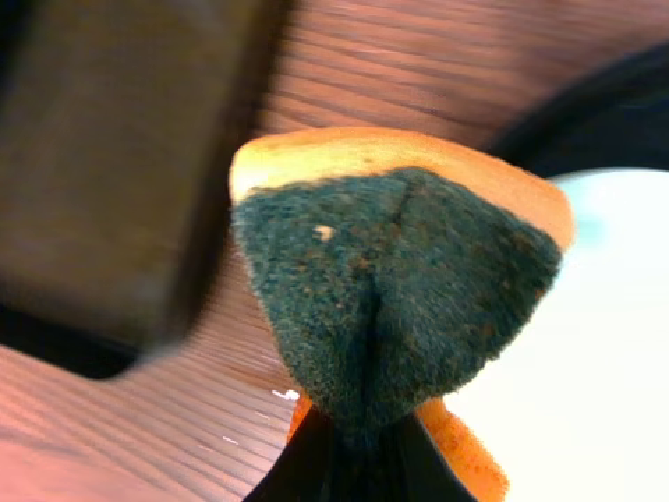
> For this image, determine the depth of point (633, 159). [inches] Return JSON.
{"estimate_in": 7.7}
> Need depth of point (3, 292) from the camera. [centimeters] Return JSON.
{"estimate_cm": 27.1}
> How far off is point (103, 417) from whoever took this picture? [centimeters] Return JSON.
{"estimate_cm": 24.6}
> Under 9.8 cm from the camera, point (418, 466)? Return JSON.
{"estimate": true}
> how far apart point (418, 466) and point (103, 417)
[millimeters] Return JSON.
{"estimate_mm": 235}
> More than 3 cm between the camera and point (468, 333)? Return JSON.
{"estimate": true}
